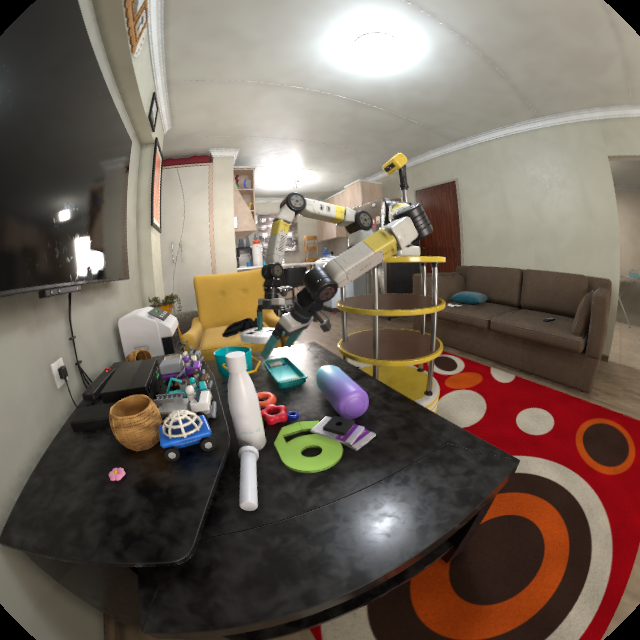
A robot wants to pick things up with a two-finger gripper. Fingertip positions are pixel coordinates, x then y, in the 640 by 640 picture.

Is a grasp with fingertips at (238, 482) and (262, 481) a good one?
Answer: Yes

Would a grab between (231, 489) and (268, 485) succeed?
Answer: Yes

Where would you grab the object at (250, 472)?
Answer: [[238, 482], [262, 480]]

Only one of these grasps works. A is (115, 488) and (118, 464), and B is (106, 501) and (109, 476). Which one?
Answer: A

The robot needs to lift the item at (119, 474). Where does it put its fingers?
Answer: [[110, 467], [126, 484]]

